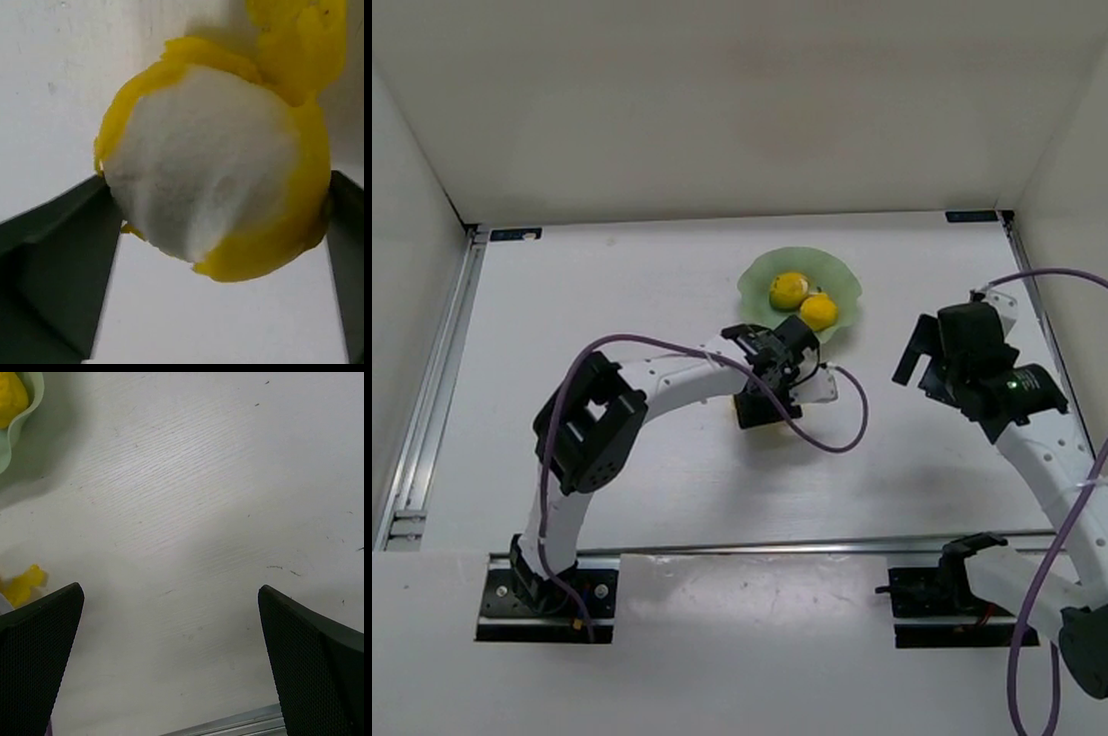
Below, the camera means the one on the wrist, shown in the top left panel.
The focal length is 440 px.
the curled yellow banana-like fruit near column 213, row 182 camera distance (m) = 0.11
